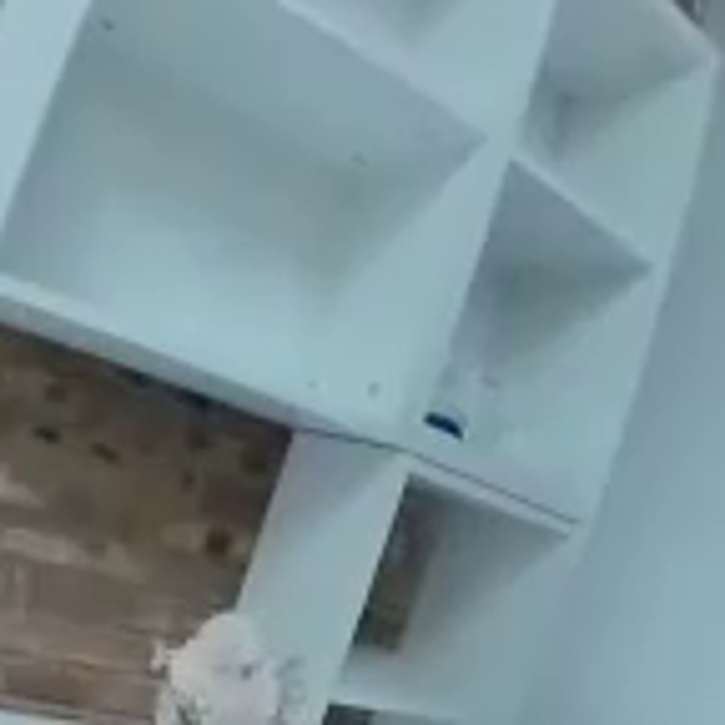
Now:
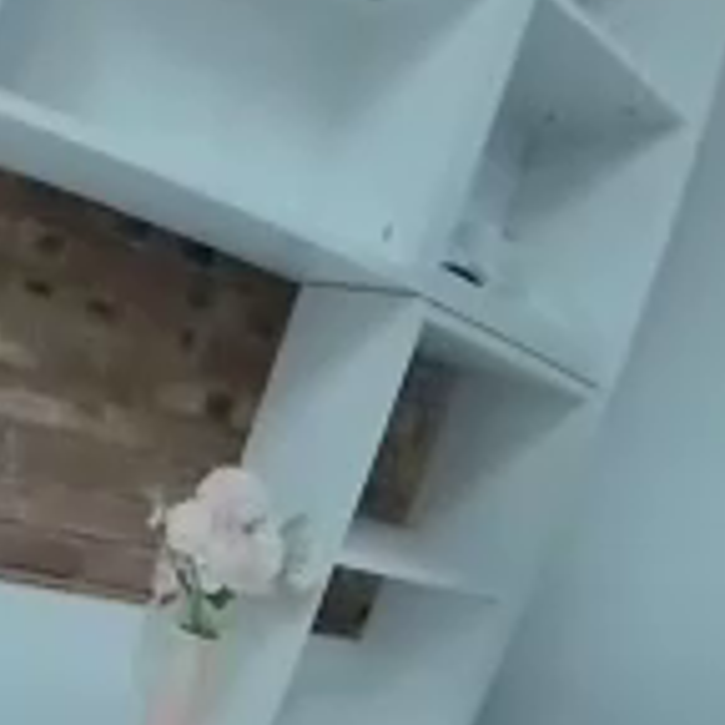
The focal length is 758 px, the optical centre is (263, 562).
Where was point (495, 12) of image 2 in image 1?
[471, 180]
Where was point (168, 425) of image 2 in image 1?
[170, 561]
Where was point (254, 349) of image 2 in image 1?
[250, 488]
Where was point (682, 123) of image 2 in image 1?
[650, 268]
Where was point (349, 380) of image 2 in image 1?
[340, 526]
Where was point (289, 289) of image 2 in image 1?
[282, 435]
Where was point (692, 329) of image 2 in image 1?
[669, 455]
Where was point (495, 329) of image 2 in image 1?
[477, 476]
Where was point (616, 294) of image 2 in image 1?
[591, 435]
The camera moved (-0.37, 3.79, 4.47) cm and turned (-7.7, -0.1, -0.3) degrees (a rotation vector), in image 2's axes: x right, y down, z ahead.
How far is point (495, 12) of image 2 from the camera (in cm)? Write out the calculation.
In image 1: (471, 180)
Lens distortion: too large to triangulate
Depth by eye: about 58.6 cm
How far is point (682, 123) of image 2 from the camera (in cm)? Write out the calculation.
In image 1: (650, 268)
Lens distortion: too large to triangulate
Depth by eye: about 71.1 cm
